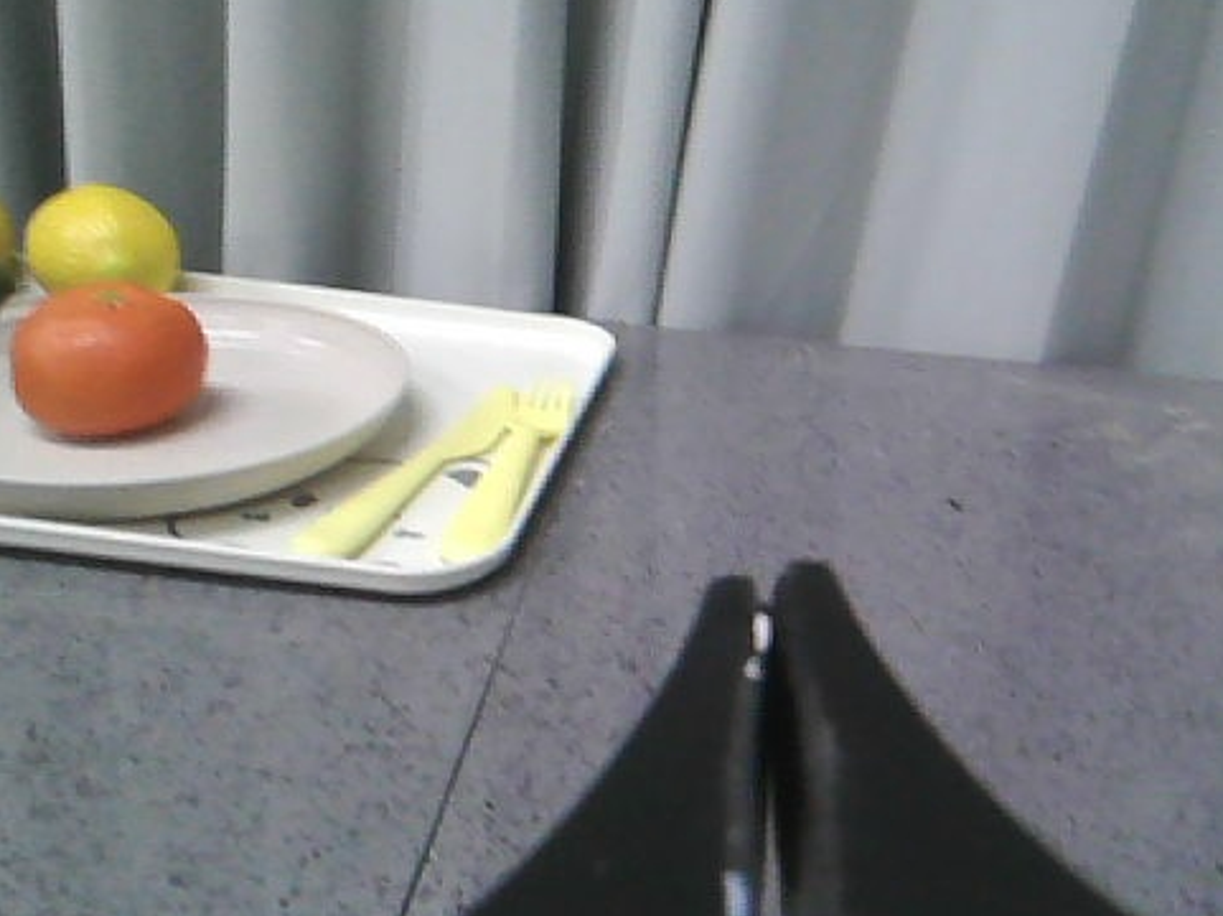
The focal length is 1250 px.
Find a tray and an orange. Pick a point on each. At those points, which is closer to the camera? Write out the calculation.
Tray: pixel (466, 349), depth ≈ 65.0 cm
Orange: pixel (110, 357), depth ≈ 48.9 cm
Comparison: 48.9 < 65.0
Closer: orange
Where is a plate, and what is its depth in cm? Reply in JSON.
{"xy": [301, 388], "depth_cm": 57.7}
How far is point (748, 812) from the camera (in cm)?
7.6
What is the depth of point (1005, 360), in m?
0.731
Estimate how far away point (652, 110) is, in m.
0.687
